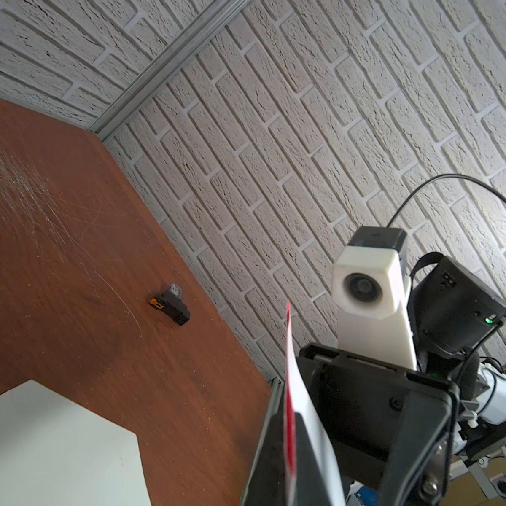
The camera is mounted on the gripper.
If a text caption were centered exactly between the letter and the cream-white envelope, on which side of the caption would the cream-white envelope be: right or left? Left.
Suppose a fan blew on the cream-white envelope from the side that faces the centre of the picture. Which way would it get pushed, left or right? Left.
